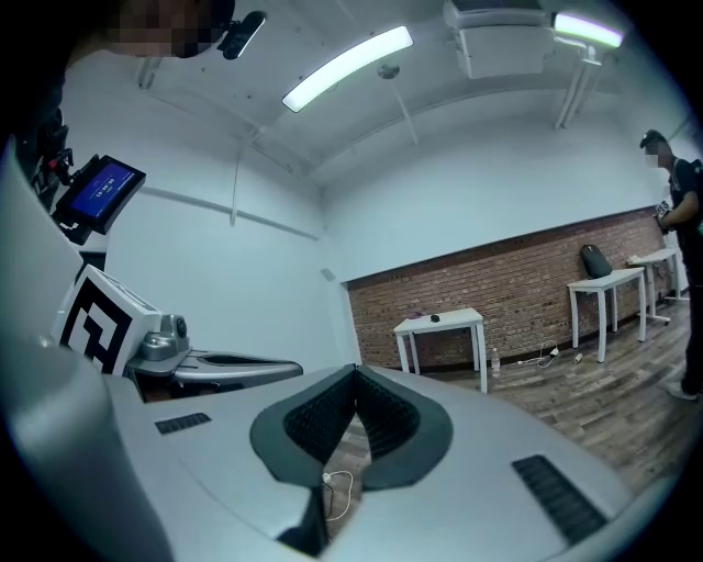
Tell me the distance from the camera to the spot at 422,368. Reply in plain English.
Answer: The spot at 422,368 has a depth from the camera of 6.4ft.
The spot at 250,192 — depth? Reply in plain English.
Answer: The distance from the camera to the spot at 250,192 is 4.9ft.
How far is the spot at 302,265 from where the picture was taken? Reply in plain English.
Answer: The range from the camera to the spot at 302,265 is 6.7ft.
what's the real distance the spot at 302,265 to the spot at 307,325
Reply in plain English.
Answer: distance from the spot at 302,265 to the spot at 307,325 is roughly 2.5ft
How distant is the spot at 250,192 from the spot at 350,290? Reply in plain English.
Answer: The spot at 350,290 and the spot at 250,192 sit about 6.1ft from each other.
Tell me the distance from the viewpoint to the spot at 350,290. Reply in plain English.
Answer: Judging by eye, the spot at 350,290 is 8.3ft from the camera.
